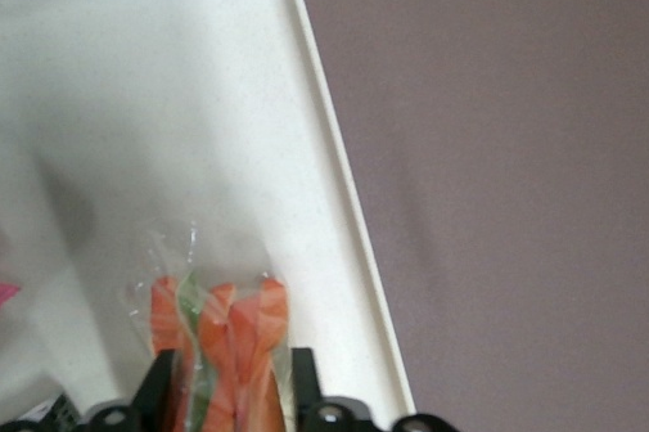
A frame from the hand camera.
how far r the fingers from the sandwich at (219, 386) The fingertips are 0.6 inches from the sandwich at (219, 386).
